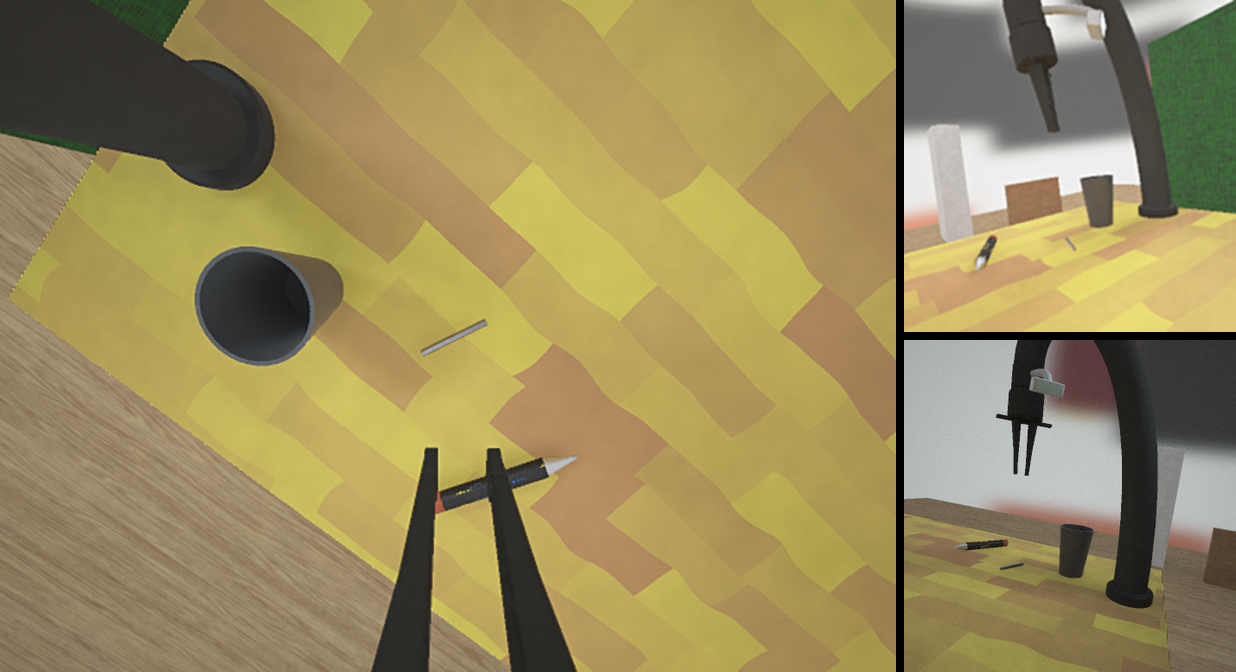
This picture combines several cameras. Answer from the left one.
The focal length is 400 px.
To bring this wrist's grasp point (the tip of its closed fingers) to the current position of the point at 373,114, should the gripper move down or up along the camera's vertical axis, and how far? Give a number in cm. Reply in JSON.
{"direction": "up", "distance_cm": 22.6}

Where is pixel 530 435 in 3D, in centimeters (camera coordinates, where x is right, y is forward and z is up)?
(7.8, 38.0, -9.4)

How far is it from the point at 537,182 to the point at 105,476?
154.2cm

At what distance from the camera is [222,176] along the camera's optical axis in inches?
12.34

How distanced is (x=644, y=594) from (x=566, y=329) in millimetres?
298

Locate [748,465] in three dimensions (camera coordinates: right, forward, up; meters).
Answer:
(0.284, 0.382, -0.123)

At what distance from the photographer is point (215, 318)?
0.863 feet

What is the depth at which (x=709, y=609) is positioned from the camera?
422 millimetres

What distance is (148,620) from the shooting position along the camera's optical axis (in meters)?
1.359

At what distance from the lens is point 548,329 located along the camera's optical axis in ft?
1.168

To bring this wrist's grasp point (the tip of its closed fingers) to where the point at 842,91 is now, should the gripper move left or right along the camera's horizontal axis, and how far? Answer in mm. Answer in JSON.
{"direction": "right", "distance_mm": 295}

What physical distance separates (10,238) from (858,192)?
5.495 ft

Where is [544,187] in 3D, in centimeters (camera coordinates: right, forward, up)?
(7.9, 32.9, 12.0)

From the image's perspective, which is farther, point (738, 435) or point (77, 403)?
point (77, 403)

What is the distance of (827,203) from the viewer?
32.7 centimetres

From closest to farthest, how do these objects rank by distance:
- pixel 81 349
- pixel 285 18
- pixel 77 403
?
pixel 285 18, pixel 81 349, pixel 77 403

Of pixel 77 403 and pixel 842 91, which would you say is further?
pixel 77 403

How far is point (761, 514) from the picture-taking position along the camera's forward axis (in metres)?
0.394

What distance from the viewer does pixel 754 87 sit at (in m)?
0.309

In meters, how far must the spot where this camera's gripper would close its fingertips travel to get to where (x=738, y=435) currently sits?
0.342

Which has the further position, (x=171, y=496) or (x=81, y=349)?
(x=171, y=496)

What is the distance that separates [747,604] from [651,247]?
1.273ft

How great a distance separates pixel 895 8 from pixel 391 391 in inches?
19.06

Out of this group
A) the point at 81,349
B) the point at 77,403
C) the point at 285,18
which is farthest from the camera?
the point at 77,403

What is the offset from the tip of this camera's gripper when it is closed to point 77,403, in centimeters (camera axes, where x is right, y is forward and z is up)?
(-108.7, 101.5, -14.3)

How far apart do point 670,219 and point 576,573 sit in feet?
1.160

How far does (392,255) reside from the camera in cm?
34.4
